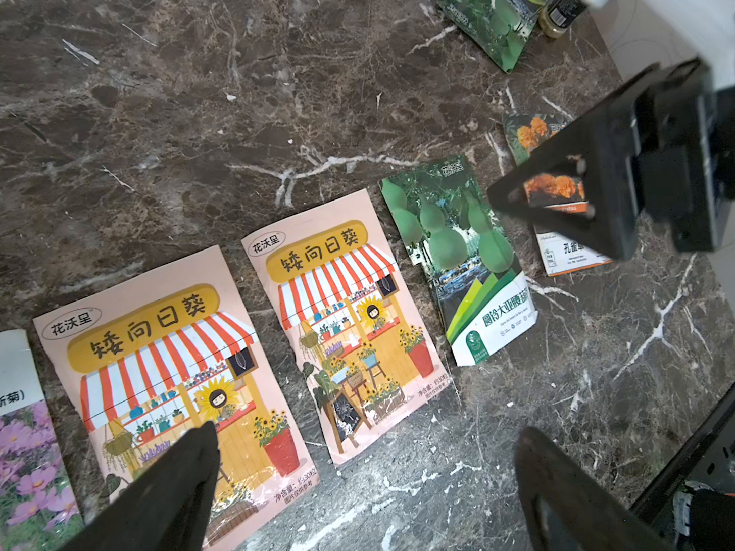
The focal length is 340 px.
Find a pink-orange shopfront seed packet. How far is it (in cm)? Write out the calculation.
Location: (368, 361)
Edges: (293, 349), (412, 299)
Span in pixels = √((412 - 293)² + (349 - 299)²) = 129 px
Real span ≈ 10.7 cm
Depth = focal length · real span / span in pixels = 340 · 10.7 / 129 = 28.2 cm
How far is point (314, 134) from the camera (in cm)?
29.8
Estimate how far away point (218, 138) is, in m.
0.268
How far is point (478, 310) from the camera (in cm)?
30.6
